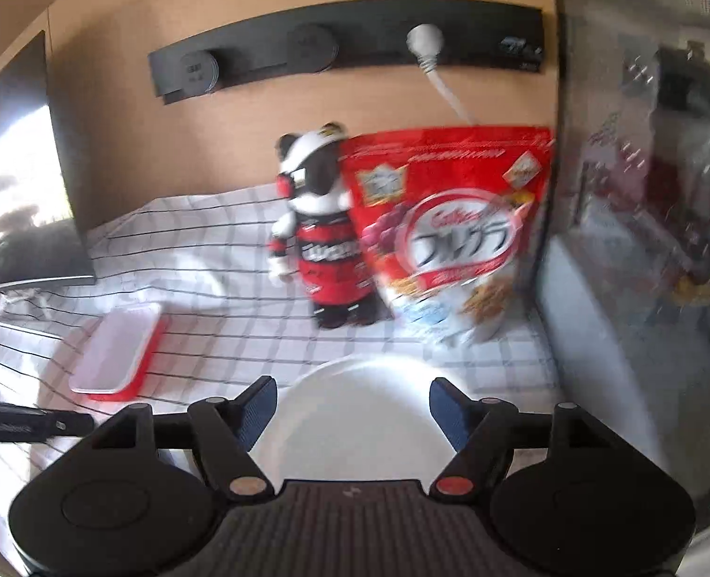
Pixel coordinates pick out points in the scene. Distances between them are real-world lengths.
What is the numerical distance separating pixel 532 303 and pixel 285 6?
0.475 meters

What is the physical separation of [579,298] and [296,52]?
0.392m

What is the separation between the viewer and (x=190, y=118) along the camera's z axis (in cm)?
40.9

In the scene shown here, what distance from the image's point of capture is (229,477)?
0.186ft

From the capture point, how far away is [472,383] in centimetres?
36.2

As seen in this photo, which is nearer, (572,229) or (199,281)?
(572,229)

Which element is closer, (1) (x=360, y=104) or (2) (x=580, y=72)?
(2) (x=580, y=72)

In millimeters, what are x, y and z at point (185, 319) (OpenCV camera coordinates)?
(-262, 45, 493)

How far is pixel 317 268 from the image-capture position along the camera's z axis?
38.1 cm

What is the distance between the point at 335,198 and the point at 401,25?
0.210m

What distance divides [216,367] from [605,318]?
0.435 metres

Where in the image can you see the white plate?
[352, 425]

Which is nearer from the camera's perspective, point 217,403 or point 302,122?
point 217,403

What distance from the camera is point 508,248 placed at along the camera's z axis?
0.351m

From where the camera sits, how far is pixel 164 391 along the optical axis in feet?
1.265

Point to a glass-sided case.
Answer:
(639, 246)

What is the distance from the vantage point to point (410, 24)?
292 mm

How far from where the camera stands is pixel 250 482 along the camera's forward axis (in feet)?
0.183

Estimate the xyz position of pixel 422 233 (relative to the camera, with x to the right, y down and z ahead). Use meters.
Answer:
(0.066, -0.054, 0.338)
